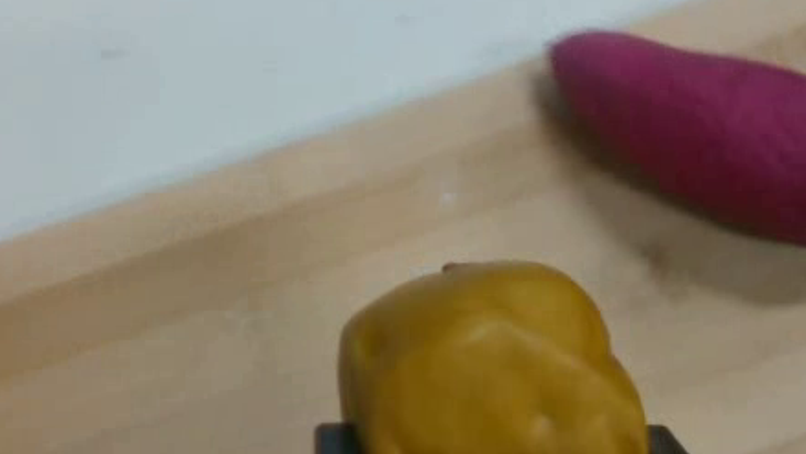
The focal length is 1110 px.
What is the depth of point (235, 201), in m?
0.358
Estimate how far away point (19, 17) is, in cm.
39.7
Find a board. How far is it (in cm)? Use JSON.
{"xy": [197, 318], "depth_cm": 34.6}
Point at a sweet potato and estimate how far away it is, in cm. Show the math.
Pixel: (729, 140)
Opposite edges: (703, 213), (742, 58)
Span in the image = √((742 - 703)² + (213 - 58)²) = 160 px
True span ≈ 4.6 cm
Distance from the camera = focal length × true span / span in the image = 1110 × 4.6 / 160 = 31.9 cm
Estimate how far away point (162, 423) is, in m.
0.336
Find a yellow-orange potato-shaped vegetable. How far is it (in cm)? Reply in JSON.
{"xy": [500, 447], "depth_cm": 15.9}
